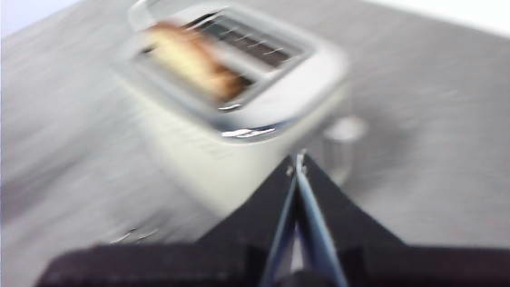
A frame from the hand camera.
Measured against the claw, the bread @ (x=195, y=59) lies left.
The axial distance from the jaws to the toaster @ (x=231, y=105) is 23.5 cm.
The forward offset of the bread @ (x=195, y=59) from the gripper's fingertips along the gripper's axis is 26.9 cm.
Measured against the claw, the toaster @ (x=231, y=105) lies left.
